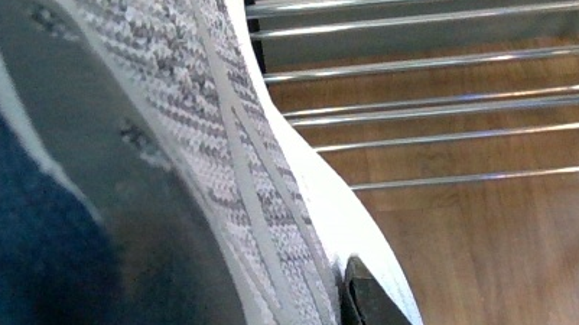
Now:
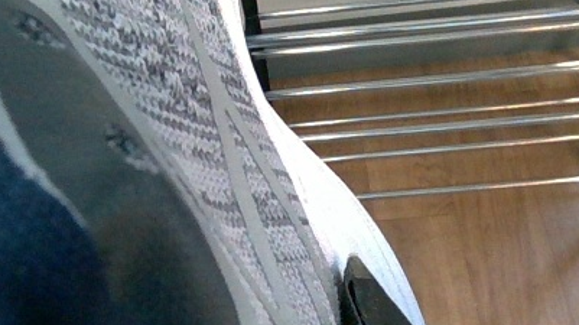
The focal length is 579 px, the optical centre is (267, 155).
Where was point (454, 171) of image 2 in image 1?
[458, 160]
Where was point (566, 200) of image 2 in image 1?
[576, 189]
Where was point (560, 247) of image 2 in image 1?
[571, 239]
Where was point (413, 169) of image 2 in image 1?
[416, 158]
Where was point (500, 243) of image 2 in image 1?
[507, 235]
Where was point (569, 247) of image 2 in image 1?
out of view
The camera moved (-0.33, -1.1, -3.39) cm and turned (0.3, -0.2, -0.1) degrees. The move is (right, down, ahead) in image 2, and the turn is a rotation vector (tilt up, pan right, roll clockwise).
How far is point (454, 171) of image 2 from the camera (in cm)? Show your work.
Same point in image 1: (458, 160)
Lens distortion: small
Corrected for the turn = (458, 160) rotated by (-0.3, 0.2, 0.1) degrees = (460, 163)
Parallax in y = 163 - 171 = -8 px, too small to triangulate
Depth by eye ≈ 73.0 cm
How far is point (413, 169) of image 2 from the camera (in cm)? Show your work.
Same point in image 1: (416, 158)
Lens distortion: small
Corrected for the turn = (416, 158) rotated by (-0.3, 0.2, 0.1) degrees = (418, 161)
Parallax in y = 161 - 169 = -8 px, too small to triangulate
Depth by eye ≈ 73.6 cm
